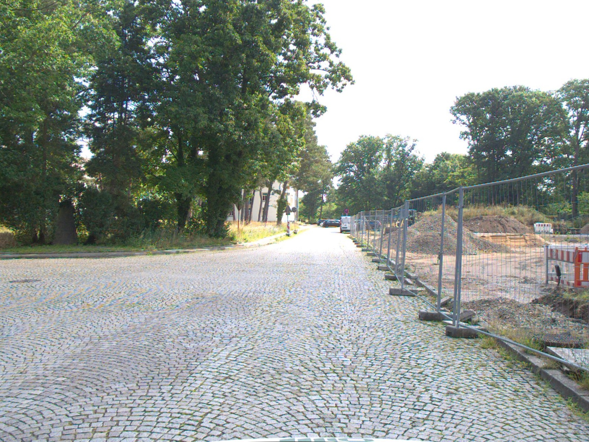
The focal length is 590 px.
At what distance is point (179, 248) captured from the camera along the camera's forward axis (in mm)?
31714

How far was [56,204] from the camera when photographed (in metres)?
30.9

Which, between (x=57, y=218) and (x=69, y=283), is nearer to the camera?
(x=69, y=283)

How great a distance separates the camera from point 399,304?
10928mm

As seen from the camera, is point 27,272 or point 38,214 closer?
point 27,272

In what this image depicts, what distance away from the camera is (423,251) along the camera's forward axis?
34343 millimetres

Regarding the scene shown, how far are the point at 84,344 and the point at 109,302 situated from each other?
3907mm

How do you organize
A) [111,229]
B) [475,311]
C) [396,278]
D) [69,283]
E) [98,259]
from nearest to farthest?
[475,311] < [69,283] < [396,278] < [98,259] < [111,229]

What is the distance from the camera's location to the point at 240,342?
279 inches

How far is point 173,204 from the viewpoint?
3510 centimetres

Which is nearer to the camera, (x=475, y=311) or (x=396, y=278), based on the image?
(x=475, y=311)

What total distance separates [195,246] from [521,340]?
27.4m

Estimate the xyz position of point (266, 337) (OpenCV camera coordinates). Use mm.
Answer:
(-362, 1421, 7608)

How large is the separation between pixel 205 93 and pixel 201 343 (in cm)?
2518

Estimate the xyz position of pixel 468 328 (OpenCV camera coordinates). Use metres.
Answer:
(2.42, 1.42, 8.29)

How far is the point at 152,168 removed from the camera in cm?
3785

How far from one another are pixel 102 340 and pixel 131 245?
24194 millimetres

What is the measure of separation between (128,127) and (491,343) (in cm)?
2806

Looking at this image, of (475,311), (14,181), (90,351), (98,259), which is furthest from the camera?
(14,181)

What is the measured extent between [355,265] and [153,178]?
20226 mm

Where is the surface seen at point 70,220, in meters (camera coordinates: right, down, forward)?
(-12.28, 0.00, 32.66)

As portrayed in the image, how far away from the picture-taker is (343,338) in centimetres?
760

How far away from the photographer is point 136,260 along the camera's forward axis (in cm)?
2302
